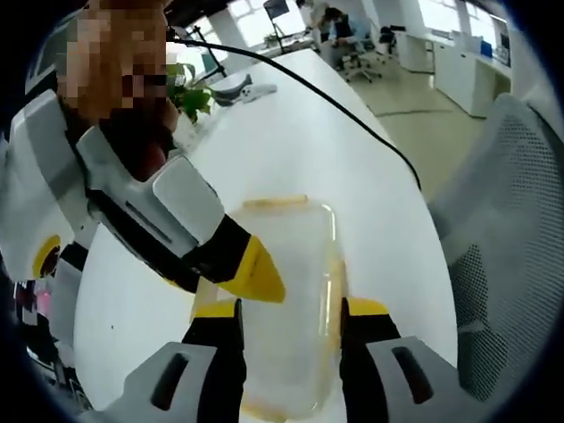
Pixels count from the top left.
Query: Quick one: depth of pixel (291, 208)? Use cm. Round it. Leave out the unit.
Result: 25
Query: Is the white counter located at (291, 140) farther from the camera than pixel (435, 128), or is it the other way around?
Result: pixel (435, 128)
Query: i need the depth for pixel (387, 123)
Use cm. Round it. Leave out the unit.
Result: 145
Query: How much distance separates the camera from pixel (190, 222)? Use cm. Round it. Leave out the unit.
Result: 6
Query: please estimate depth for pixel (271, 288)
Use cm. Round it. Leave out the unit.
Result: 9
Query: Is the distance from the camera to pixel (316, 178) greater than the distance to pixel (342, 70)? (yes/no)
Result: No.
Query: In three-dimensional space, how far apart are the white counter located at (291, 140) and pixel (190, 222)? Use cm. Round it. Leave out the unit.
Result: 32
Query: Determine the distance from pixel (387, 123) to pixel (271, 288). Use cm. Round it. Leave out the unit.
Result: 190
